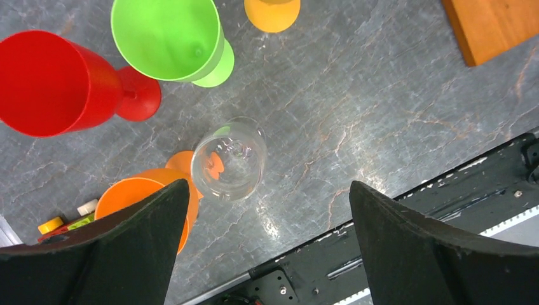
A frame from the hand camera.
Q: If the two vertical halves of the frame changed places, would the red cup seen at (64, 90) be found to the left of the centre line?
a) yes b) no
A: b)
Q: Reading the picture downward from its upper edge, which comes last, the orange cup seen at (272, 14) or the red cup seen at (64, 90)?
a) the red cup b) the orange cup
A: a)
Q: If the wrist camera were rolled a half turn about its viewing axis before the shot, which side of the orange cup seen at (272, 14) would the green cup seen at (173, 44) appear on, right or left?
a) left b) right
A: b)
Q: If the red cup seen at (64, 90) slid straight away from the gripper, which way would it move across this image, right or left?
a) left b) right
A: a)
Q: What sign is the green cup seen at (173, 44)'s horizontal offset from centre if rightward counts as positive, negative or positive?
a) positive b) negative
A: b)
